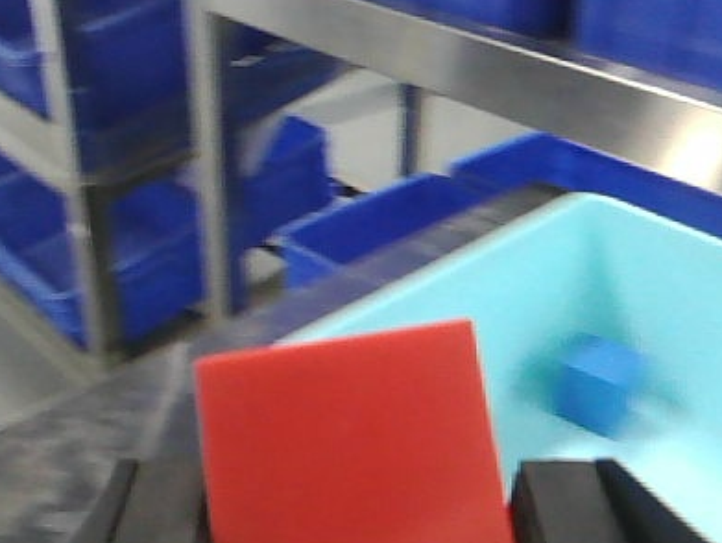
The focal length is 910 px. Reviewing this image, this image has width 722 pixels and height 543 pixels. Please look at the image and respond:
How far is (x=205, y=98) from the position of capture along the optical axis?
40.90 inches

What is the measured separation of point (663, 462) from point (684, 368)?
5.9 cm

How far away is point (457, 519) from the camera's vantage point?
4.22 inches

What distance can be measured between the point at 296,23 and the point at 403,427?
794 mm

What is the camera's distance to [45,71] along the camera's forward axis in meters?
1.258

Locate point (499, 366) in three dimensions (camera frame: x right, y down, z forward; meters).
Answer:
(0.068, 0.047, 0.448)

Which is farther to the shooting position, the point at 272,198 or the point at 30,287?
the point at 272,198

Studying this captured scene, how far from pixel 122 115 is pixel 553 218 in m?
1.007

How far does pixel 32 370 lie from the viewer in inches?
68.69

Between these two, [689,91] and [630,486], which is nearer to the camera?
[630,486]

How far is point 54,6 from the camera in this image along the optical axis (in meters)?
1.157

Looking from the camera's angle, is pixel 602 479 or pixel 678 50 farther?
pixel 678 50

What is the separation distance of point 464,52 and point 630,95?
0.143m

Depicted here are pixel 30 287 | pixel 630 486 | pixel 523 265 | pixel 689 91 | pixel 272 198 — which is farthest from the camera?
pixel 272 198

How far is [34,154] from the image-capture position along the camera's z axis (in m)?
1.370

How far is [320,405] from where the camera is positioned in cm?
10.8

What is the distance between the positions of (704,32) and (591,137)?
106 mm

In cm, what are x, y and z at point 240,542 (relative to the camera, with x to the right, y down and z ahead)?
(-1.4, 3.1, 10.5)

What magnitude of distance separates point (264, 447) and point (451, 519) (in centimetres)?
2.3

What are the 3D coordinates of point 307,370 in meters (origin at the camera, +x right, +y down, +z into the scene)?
(-0.006, 0.012, 0.108)

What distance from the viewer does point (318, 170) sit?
5.902 ft

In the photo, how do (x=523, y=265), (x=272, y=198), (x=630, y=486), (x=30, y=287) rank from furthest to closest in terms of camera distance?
(x=272, y=198), (x=30, y=287), (x=523, y=265), (x=630, y=486)

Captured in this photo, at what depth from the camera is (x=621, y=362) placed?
0.452m
